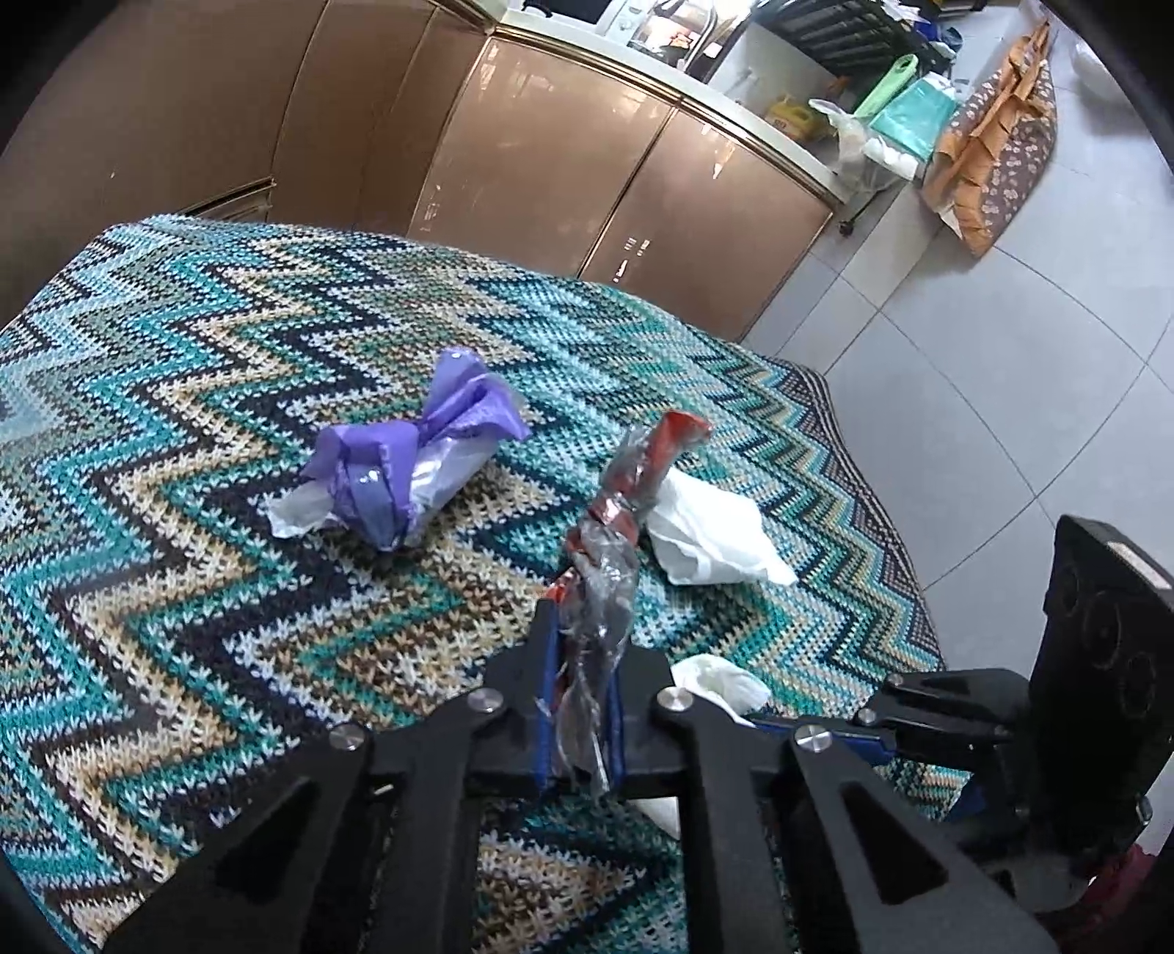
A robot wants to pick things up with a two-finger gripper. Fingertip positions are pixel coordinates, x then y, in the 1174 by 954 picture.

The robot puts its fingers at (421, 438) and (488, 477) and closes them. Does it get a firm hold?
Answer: No

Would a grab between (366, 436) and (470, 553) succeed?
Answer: Yes

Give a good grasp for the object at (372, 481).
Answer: [[302, 449], [473, 527]]

